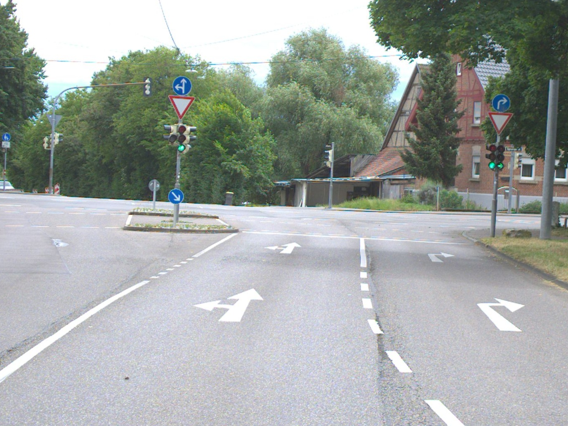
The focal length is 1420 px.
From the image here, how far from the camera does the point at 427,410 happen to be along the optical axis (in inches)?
395

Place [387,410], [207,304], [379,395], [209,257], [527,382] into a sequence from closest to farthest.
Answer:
[387,410], [379,395], [527,382], [207,304], [209,257]

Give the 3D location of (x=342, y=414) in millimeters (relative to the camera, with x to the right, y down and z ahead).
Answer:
(400, 1363, 9665)

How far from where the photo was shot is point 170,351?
13105 mm

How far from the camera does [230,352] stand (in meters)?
13.2

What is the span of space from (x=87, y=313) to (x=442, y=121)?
2454 inches

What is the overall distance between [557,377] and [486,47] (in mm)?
18323

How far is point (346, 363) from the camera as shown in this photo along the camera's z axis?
12.6 m

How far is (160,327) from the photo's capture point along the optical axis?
1524cm

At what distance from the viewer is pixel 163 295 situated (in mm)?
19178

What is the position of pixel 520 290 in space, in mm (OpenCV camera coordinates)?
(3795, 1230, 22878)

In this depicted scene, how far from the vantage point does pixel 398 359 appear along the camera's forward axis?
1299cm

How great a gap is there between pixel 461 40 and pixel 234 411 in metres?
23.3

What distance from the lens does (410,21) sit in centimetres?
3091

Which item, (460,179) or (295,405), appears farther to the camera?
(460,179)

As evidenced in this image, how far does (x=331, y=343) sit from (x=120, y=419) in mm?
5048

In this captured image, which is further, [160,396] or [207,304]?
[207,304]

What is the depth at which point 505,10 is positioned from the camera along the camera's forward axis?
29.8 meters

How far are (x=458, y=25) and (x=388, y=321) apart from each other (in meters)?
15.2

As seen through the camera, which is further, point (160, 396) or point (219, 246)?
point (219, 246)

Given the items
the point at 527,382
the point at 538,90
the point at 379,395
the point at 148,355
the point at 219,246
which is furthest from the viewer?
the point at 538,90

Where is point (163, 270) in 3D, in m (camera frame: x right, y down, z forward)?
(-2.00, 0.96, 23.72)

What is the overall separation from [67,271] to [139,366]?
1117cm
